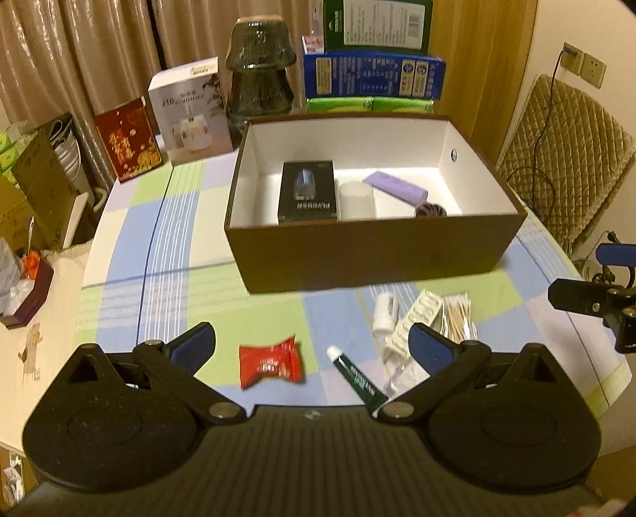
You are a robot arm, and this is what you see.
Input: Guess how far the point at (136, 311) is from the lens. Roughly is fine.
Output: Close to 0.35 m.
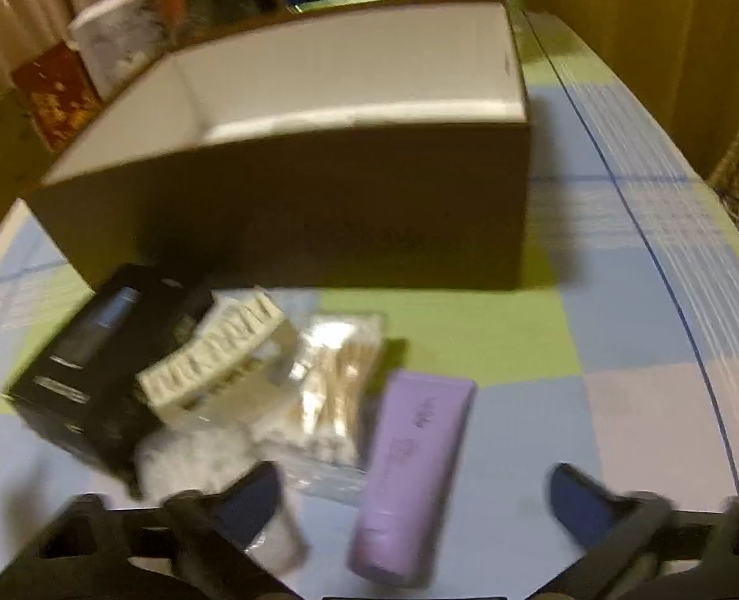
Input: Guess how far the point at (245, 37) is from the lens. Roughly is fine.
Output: Close to 0.41 m.
